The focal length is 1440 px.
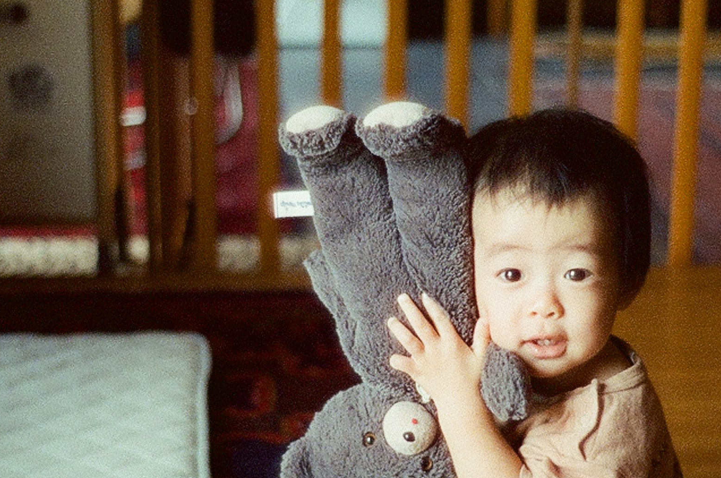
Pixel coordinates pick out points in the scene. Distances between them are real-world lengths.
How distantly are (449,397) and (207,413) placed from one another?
0.77m

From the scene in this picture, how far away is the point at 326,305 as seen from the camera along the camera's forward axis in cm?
125

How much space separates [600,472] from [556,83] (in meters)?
3.47

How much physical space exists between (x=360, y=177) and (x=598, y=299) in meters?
0.22

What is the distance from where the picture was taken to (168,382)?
1.87m

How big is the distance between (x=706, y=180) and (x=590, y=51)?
1.81 metres

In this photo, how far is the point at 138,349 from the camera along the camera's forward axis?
2.00m

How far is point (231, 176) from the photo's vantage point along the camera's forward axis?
3.27 meters

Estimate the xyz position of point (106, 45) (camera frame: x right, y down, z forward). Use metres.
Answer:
(-0.40, -0.30, 2.32)

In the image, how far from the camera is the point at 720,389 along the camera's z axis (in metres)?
1.95

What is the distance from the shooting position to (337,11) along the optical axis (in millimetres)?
2433

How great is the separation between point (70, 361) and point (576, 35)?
109 centimetres

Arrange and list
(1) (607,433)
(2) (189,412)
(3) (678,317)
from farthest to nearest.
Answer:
1. (3) (678,317)
2. (2) (189,412)
3. (1) (607,433)

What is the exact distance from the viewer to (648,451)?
3.61ft

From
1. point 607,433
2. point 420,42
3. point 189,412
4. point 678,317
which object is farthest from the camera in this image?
point 420,42

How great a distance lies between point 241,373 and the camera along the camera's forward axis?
2.01 meters

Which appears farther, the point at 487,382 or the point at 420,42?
the point at 420,42

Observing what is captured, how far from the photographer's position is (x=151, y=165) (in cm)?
247

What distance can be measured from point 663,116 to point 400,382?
284 cm

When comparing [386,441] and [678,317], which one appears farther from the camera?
[678,317]

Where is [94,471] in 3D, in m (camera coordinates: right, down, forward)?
(-0.29, 0.26, 1.61)

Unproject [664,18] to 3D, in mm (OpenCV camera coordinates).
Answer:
(1220, -884, 5771)

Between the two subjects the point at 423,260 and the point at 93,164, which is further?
the point at 93,164
